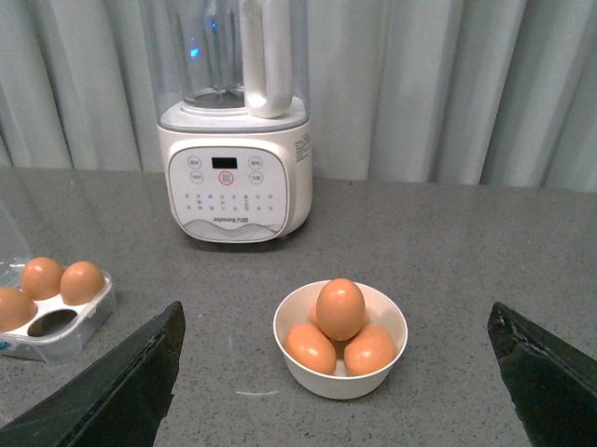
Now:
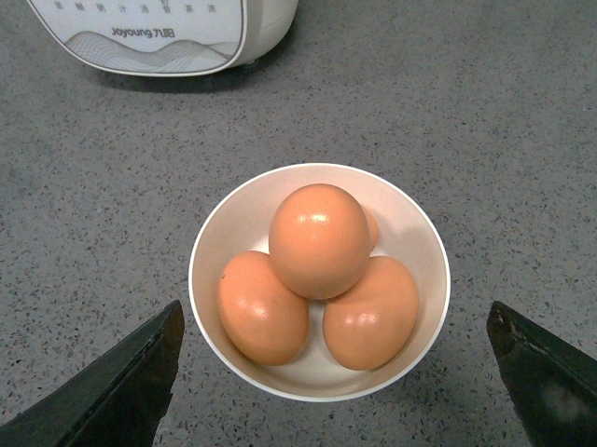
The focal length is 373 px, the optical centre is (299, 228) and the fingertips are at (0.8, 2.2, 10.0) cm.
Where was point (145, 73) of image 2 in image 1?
[226, 241]
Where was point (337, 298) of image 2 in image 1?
[350, 340]
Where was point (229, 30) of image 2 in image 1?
[278, 218]
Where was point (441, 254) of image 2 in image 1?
[401, 318]
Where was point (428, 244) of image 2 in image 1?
[396, 316]
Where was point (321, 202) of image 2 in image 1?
[342, 285]
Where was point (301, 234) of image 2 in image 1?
[333, 300]
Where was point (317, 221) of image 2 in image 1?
[341, 294]
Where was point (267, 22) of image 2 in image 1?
[296, 214]
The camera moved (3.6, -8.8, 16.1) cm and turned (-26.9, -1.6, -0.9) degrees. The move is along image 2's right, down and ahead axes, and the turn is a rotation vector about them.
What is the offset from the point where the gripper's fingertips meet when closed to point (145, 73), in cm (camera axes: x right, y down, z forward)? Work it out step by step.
In image 1: (226, 241)
Lens distortion: small
Without the rotation = (226, 241) rotated by (26.9, 1.6, 0.9) degrees = (231, 54)
Disparity in x = 231 - 145 = 86 px
Pixels from centre = 231 - 299 = -68 px
Depth = (focal length * move right - pixels from centre * move ahead) / disparity = (373 * 3.6 - (-68) * 16.1) / 86 = (1342.8 - (-1094.8)) / 86 = 2437.6 / 86 = 28.3 cm
Right of the camera: about -11.8 cm
Down from the camera: about -11.9 cm
From the fingertips = (right, down, depth) - fingertips = (-11.8, -11.9, 28.3) - (0.8, 2.2, 10.0) = (-12.6, -14.1, 18.3) cm
Would the fingertips close on that exact spot? no
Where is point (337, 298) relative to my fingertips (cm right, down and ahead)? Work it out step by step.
In image 1: (350, 340)
Lens distortion: small
Without the rotation = (350, 340) rotated by (26.9, 1.6, 0.9) degrees = (359, 162)
Disparity in y = 162 - 298 = -136 px
Pixels from centre = 162 - 228 = -66 px
Depth = (focal length * move down - pixels from centre * move ahead) / disparity = (373 * (-8.8) - (-66) * 16.1) / (-136) = (-3282.4 - (-1062.6)) / (-136) = -2219.8 / (-136) = 16.3 cm
Right of the camera = (x - centre x) * depth / focal length = (337 - 299) * 16.3 / 373 = 1.7 cm
Down from the camera = (y - centre y) * depth / focal length = (298 - 228) * 16.3 / 373 = 3.1 cm
From the fingertips = (right, down, depth) - fingertips = (1.7, 3.1, 16.3) - (0.8, 2.2, 10.0) = (0.9, 0.9, 6.3) cm
Would the fingertips close on that exact spot? no
